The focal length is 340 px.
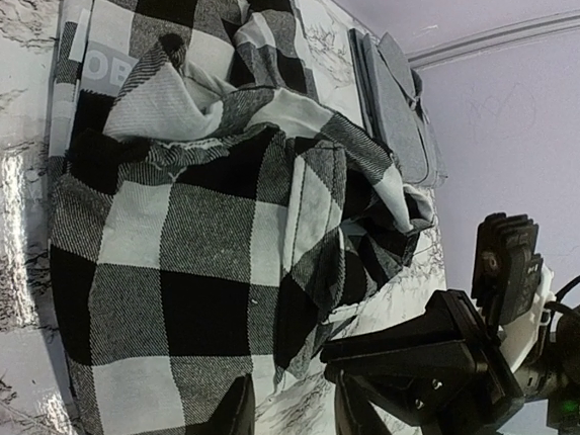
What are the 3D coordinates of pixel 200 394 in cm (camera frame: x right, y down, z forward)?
(-4.2, 8.4, 14.4)

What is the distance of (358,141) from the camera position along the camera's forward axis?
0.542ft

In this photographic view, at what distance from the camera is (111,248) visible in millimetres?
124

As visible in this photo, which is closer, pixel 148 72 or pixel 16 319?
pixel 148 72

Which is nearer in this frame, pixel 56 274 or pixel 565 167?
pixel 56 274

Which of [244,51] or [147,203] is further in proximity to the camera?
[244,51]

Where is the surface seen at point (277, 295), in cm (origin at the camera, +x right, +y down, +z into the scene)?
(-0.6, 3.7, 15.8)

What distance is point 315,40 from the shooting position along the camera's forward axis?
1.129 ft

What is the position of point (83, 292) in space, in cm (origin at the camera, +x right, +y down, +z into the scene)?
(-7.9, 2.9, 11.2)

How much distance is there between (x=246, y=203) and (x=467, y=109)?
2.170 ft

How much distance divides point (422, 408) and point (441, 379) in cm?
2.8

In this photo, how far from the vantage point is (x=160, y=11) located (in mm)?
167

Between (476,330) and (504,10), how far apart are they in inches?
23.85

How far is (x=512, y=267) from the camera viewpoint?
13.6 centimetres

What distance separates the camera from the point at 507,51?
1.845ft

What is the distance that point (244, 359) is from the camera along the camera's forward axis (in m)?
0.154

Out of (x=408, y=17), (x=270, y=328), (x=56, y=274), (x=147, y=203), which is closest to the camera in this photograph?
(x=56, y=274)

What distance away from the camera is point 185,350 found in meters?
0.142

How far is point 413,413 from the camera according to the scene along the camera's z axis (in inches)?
6.87

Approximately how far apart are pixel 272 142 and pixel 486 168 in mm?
625

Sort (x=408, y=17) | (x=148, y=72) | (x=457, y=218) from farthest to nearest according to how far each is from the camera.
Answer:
(x=457, y=218), (x=408, y=17), (x=148, y=72)

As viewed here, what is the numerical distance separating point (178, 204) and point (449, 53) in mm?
709

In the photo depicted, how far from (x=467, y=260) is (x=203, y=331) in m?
0.649
